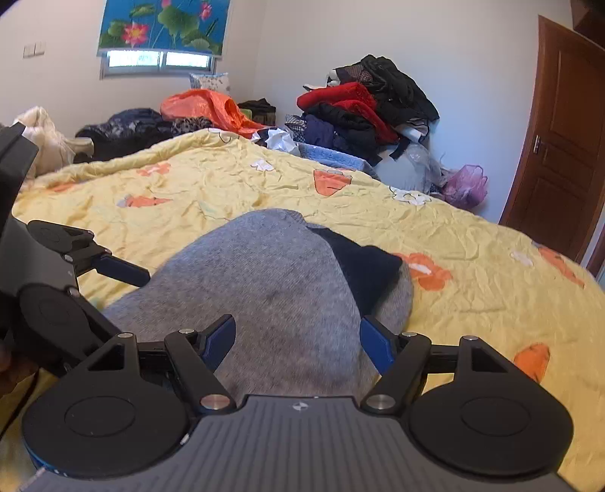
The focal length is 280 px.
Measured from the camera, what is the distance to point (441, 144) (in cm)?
193.5

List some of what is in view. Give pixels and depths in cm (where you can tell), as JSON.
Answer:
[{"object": "orange bag", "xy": [212, 110], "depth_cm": 94.3}, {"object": "brown door", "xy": [560, 140]}, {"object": "pink bag", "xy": [465, 186], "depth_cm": 167.5}]

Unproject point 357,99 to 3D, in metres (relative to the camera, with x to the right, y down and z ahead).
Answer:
(0.358, -0.955, 1.523)

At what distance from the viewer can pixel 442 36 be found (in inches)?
60.11

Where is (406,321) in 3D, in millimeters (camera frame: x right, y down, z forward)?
(98, 61, 240)

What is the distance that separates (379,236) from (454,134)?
6.625ft

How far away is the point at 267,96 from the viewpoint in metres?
2.580

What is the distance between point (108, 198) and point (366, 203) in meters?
0.482

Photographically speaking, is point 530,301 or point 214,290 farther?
point 530,301

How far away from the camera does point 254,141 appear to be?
3.046 feet

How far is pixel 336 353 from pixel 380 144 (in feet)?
5.827

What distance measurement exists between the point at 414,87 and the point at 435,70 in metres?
0.290

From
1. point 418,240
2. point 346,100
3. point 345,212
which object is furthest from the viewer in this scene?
point 346,100

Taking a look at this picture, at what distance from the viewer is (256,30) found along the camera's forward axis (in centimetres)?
221.7

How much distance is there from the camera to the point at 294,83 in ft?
7.796

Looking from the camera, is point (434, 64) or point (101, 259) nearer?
point (101, 259)

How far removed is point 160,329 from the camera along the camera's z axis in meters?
0.184

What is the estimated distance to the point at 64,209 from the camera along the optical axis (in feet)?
1.150
